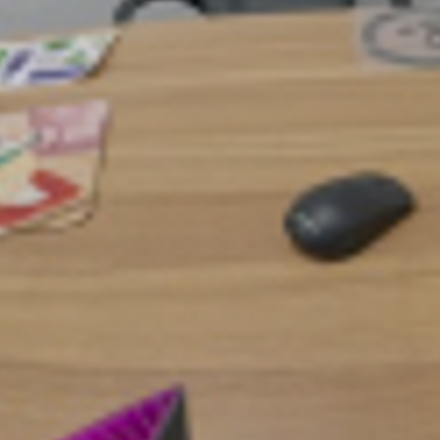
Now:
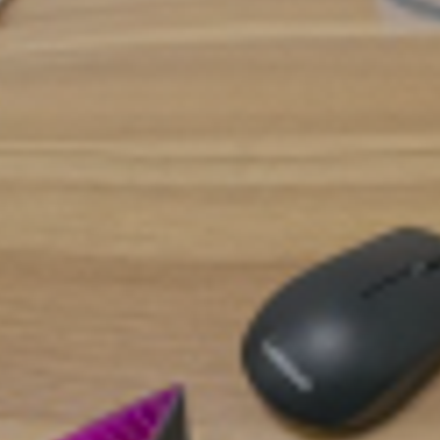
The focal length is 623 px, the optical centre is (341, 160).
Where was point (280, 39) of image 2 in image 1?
[297, 79]
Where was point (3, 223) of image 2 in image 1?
[142, 181]
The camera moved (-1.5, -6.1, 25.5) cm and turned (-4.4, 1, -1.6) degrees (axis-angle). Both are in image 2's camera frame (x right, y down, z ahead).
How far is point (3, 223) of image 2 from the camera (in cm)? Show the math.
Same point in image 1: (142, 181)
Lens distortion: too large to triangulate
Depth by eye ≈ 28.5 cm
